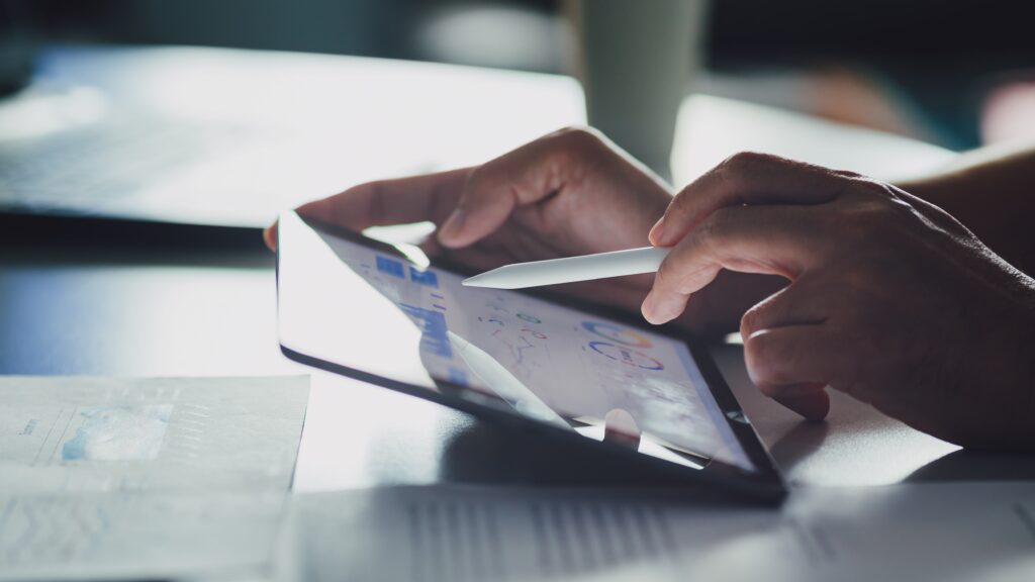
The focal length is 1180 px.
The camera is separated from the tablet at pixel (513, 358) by 0.46 m.
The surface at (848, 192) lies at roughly 0.45 m from the camera.
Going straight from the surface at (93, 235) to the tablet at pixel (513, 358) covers 0.30 m.
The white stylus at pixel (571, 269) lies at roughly 0.48 m from the camera.
